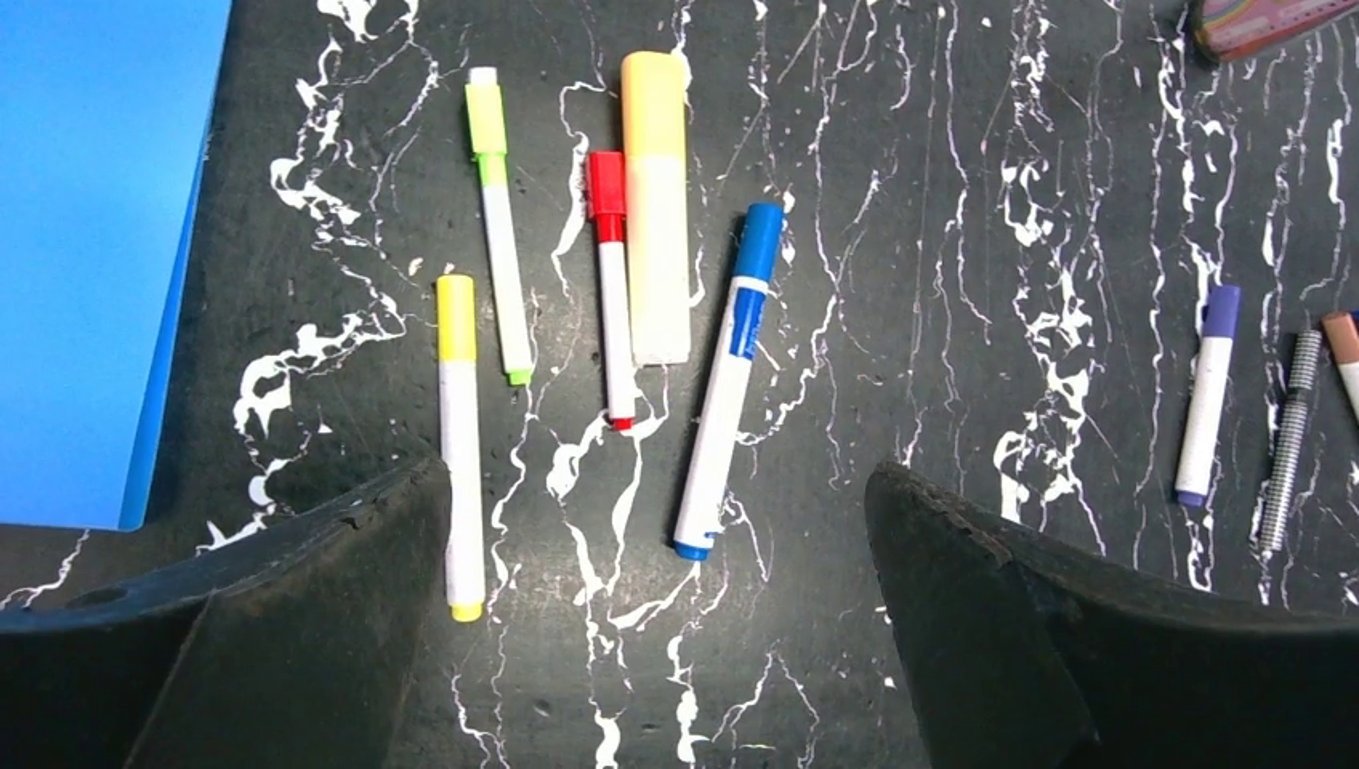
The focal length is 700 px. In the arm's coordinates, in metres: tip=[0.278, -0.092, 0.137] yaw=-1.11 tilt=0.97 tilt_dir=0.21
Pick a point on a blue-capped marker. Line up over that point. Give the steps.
Blue-capped marker: pixel (705, 484)
Spot straight below the gripper: (553, 451)
Offset right in the image: about 0.056 m
Offset up in the image: about -0.012 m
Image right, in the arm's axes = (cos(yaw), sin(yaw)) = (cos(-1.11), sin(-1.11)) = (0.445, -0.896)
Image up, in the arm's axes = (-sin(yaw), cos(yaw)) = (0.896, 0.445)
Move = offset right * image right + offset up * image up = 0.056 * (0.445, -0.896) + (-0.012) * (0.896, 0.445) = (0.014, -0.056) m
New position = tip + move = (0.278, -0.092) + (0.014, -0.056) = (0.292, -0.148) m
Distance to move = sqrt(0.014^2 + (-0.056)^2) = 0.058 m
Lined up before the move (within 0.02 m)? 0.058 >= 0.02, so no
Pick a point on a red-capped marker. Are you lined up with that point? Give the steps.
Red-capped marker: pixel (606, 177)
Spot straight below the gripper: (553, 451)
Offset right in the image: about 0.015 m
Offset up in the image: about 0.103 m
Image right, in the arm's axes = (cos(yaw), sin(yaw)) = (cos(-1.11), sin(-1.11)) = (0.445, -0.896)
Image up, in the arm's axes = (-sin(yaw), cos(yaw)) = (0.896, 0.445)
Move = offset right * image right + offset up * image up = 0.015 * (0.445, -0.896) + 0.103 * (0.896, 0.445) = (0.099, 0.032) m
New position = tip + move = (0.278, -0.092) + (0.099, 0.032) = (0.377, -0.060) m
Distance to move = sqrt(0.099^2 + 0.032^2) = 0.104 m
Lined up (within 0.02 m)? 0.104 >= 0.02, so no
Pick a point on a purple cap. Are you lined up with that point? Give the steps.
Purple cap: pixel (1225, 297)
Spot straight below the gripper: (553, 451)
Offset right in the image: about 0.364 m
Offset up in the image: about 0.081 m
Image right, in the arm's axes = (cos(yaw), sin(yaw)) = (cos(-1.11), sin(-1.11)) = (0.445, -0.896)
Image up, in the arm's axes = (-sin(yaw), cos(yaw)) = (0.896, 0.445)
Move = offset right * image right + offset up * image up = 0.364 * (0.445, -0.896) + 0.081 * (0.896, 0.445) = (0.235, -0.290) m
New position = tip + move = (0.278, -0.092) + (0.235, -0.290) = (0.513, -0.382) m
Distance to move = sqrt(0.235^2 + (-0.290)^2) = 0.373 m
Lined up (within 0.02 m)? 0.373 >= 0.02, so no
